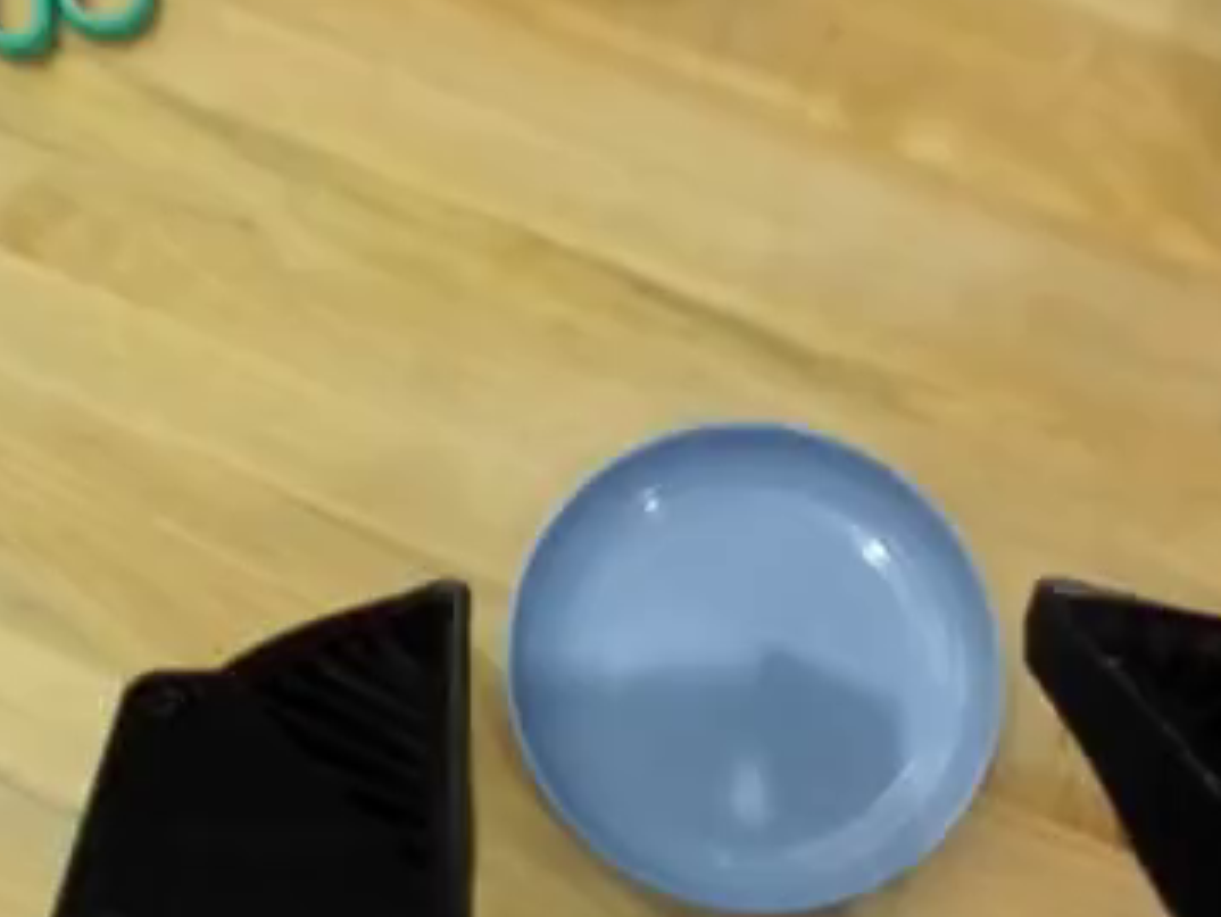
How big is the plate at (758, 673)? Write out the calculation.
Physical size ≈ 17.5 cm
Edges: (509, 668), (1001, 668)
Size in pixels = 1001 - 509 = 492 px
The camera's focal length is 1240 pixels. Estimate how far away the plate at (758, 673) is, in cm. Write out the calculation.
Depth = focal length · physical size / size in pixels = 1240 · 17.5 / 492 = 44.1 cm
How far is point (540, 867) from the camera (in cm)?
45.0
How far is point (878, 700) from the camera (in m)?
0.456
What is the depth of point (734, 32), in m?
0.523
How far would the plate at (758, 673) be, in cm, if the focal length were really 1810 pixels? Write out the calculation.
Depth = focal length · physical size / size in pixels = 1810 · 17.5 / 492 = 64.4 cm
